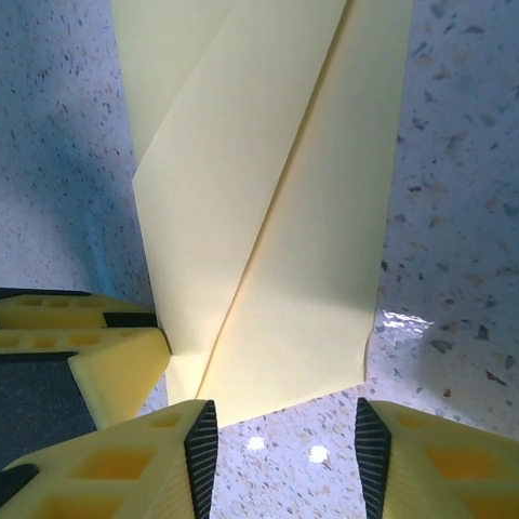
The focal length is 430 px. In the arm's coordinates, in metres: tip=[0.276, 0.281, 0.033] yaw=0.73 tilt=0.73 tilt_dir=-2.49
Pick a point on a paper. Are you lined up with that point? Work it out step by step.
Paper: pixel (263, 178)
Spot straight below the gripper: (353, 365)
Gap right in the picture ≈ -0.029 m
Gap up in the picture ≈ 0.045 m
Picture right, in the arm's axes = (cos(yaw), sin(yaw)) = (cos(0.73), sin(0.73)) = (0.745, 0.667)
Picture up, in the arm's axes = (-sin(yaw), cos(yaw)) = (-0.667, 0.745)
Move = gap right × picture right + gap up × picture up = -0.029 × (0.745, 0.667) + 0.045 × (-0.667, 0.745) = (-0.052, 0.014) m
Goal = tip + move = (0.276, 0.281) + (-0.052, 0.014) = (0.224, 0.295) m
Length of the move = √((-0.052)² + 0.014²) = 0.054 m
Lined up (within 0.02 m)? 0.054 ≥ 0.02, so no
